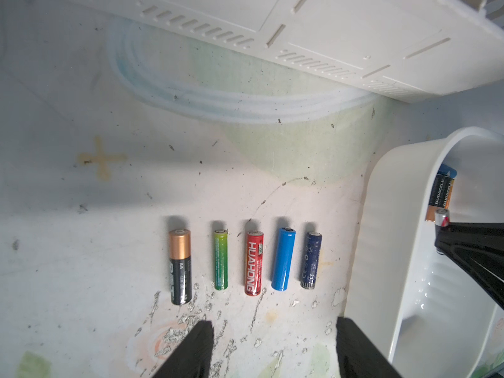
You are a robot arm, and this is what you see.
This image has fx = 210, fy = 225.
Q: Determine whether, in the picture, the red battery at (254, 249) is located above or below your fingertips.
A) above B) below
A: A
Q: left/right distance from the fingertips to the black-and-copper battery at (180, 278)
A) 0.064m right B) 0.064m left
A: B
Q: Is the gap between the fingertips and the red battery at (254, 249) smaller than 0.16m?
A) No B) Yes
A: B
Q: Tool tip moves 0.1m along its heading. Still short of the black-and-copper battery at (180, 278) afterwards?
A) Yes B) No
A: B
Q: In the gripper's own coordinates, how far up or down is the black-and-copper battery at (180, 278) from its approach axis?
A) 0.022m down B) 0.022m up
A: A
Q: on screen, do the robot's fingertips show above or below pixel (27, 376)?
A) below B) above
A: B
